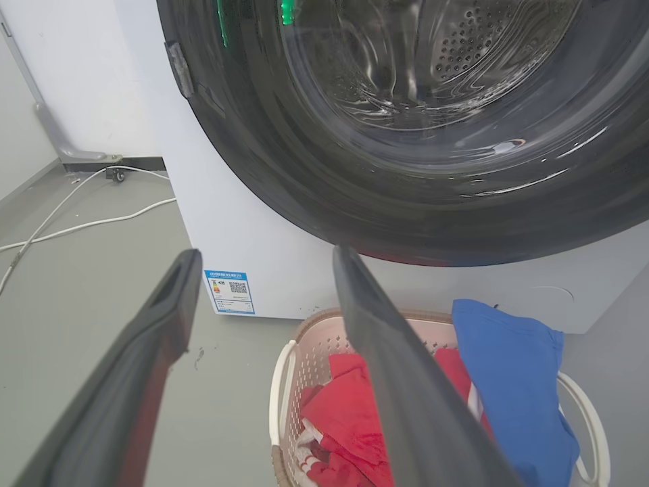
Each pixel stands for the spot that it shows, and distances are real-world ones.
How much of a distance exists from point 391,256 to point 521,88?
0.732 feet

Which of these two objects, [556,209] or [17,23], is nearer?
[556,209]

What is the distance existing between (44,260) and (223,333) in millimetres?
543

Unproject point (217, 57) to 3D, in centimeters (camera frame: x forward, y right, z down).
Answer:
(27.1, -9.2, -16.1)

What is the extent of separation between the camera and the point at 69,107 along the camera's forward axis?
0.904 metres

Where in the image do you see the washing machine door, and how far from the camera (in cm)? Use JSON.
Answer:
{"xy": [326, 169], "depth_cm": 34.6}

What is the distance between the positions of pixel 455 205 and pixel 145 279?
634 millimetres

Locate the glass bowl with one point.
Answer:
[428,68]

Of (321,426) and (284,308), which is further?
(284,308)

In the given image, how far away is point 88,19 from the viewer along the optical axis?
75.0cm

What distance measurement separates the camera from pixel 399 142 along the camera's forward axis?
384mm

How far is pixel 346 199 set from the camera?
362mm

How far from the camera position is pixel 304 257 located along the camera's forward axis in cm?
47.1

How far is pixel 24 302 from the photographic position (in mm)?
638

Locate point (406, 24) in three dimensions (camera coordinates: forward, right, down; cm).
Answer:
(32.3, 8.0, -21.4)

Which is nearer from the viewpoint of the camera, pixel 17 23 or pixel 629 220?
pixel 629 220

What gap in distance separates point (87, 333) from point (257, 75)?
0.591m

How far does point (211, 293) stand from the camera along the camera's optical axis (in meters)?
0.540

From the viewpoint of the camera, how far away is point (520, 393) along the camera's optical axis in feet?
1.148
